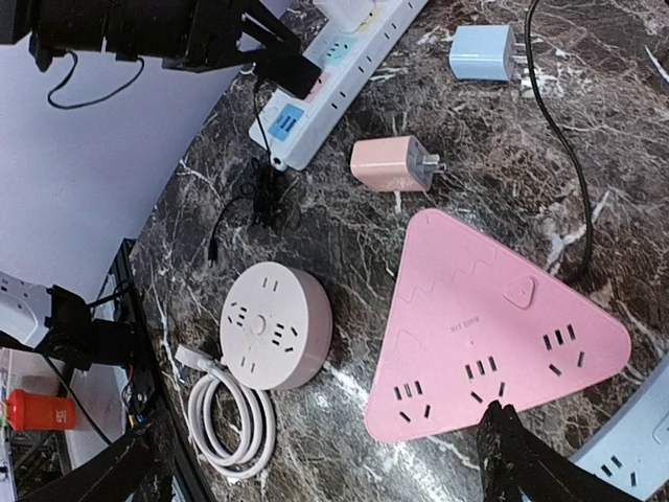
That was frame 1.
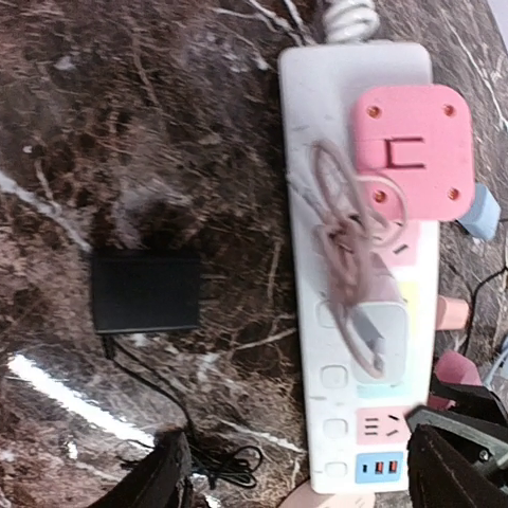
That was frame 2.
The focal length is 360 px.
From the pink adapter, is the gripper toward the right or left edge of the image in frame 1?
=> Left.
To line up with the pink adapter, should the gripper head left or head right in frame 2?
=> Right.
